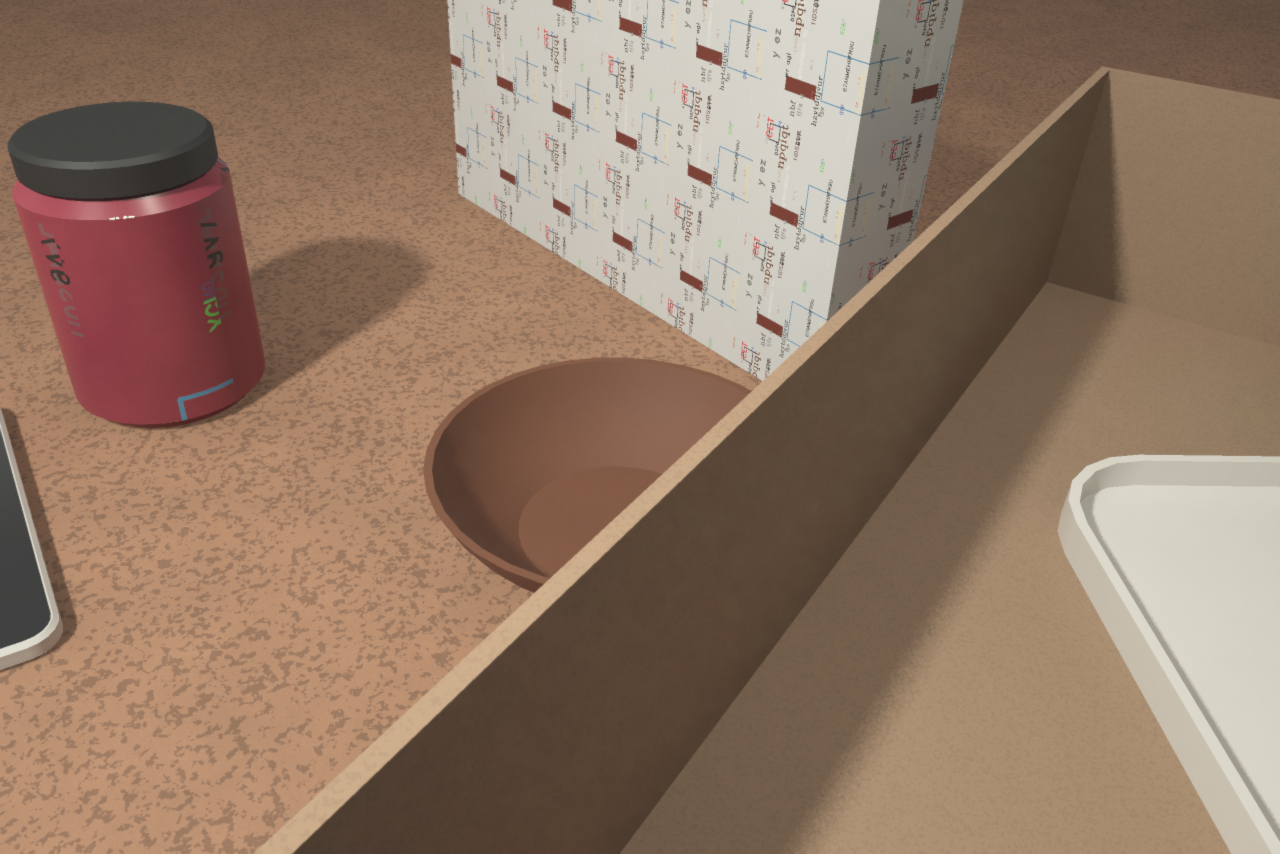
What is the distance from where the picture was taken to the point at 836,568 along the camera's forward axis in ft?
1.25

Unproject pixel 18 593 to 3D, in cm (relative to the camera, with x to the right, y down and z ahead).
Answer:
(-20.6, 5.5, 34.6)

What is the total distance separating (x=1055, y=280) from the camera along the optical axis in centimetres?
58.2

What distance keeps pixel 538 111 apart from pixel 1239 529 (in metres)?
0.39

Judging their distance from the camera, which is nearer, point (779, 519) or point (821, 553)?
point (779, 519)

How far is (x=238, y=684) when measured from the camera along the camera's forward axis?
32.9 cm

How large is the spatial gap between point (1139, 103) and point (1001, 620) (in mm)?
301

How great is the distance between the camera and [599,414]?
430mm

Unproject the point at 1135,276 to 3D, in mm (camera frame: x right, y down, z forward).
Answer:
(265, -80, 558)

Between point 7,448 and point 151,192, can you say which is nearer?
point 151,192

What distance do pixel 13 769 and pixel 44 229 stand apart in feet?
0.64

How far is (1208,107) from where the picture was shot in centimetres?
50.3

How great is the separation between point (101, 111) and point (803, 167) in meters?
0.28

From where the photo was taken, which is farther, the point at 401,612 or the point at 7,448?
the point at 7,448

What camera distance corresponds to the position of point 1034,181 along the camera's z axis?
0.45 meters

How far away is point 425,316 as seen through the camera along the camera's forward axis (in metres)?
0.53

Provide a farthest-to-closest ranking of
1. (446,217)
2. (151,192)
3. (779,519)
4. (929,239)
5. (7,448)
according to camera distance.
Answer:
(446,217)
(7,448)
(151,192)
(929,239)
(779,519)

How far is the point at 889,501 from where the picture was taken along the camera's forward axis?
16.36 inches

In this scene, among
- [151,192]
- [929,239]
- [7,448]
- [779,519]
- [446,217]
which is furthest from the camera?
[446,217]

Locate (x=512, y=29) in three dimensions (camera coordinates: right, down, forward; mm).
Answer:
(-67, -210, 552)

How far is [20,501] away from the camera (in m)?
0.39

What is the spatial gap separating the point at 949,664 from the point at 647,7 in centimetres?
30.8

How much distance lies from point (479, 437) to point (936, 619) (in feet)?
0.59
